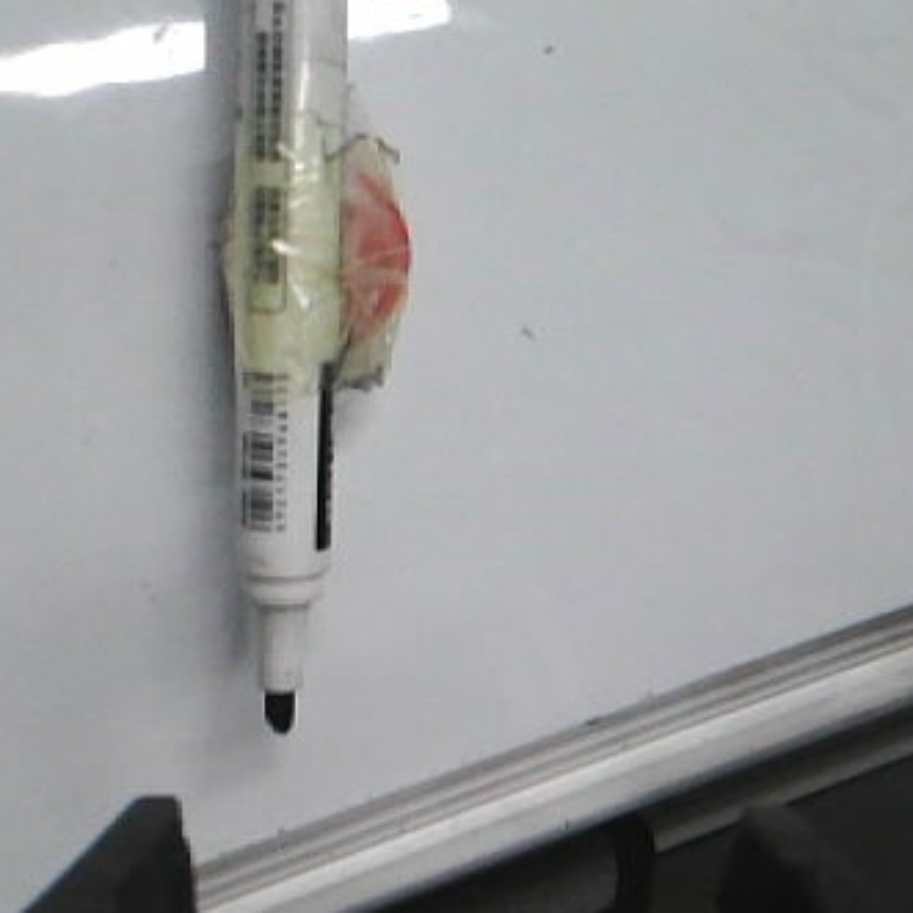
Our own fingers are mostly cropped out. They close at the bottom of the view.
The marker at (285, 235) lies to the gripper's left.
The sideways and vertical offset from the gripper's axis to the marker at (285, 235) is 0.024m left and 0.040m up.
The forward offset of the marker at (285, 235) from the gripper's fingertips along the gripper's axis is 0.099m.
